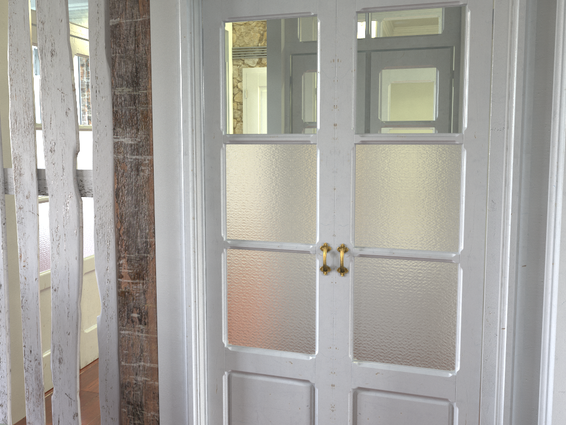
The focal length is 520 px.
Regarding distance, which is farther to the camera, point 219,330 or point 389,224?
point 219,330

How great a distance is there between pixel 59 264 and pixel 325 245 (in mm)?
1190

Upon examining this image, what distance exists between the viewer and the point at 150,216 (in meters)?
2.06

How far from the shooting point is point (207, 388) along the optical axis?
84.3 inches

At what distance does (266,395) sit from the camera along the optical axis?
6.84 feet

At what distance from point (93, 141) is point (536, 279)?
5.75 ft

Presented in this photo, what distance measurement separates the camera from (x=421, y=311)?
1.87 m

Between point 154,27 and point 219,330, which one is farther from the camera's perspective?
point 219,330

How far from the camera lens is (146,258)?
2091 mm

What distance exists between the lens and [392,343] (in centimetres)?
192

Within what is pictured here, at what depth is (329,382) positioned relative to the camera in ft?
6.53

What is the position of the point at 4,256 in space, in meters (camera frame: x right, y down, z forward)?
(-1.27, 0.20, 2.35)

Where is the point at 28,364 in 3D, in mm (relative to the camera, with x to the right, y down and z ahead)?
(-1162, 689, 2386)

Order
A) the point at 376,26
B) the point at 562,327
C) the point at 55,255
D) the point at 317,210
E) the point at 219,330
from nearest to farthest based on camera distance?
the point at 562,327, the point at 376,26, the point at 317,210, the point at 219,330, the point at 55,255

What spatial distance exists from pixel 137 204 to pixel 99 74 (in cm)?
56

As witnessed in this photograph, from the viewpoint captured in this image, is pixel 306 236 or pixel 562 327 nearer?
pixel 562 327

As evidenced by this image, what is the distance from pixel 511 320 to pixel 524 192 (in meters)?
0.42

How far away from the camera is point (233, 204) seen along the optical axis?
2.02m

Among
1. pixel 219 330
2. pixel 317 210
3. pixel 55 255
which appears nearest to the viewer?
pixel 317 210

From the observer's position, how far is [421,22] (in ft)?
5.69

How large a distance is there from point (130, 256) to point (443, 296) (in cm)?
122

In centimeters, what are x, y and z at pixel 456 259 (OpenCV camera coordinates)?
(60, 16, 180)

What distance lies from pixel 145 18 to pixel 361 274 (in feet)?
4.17
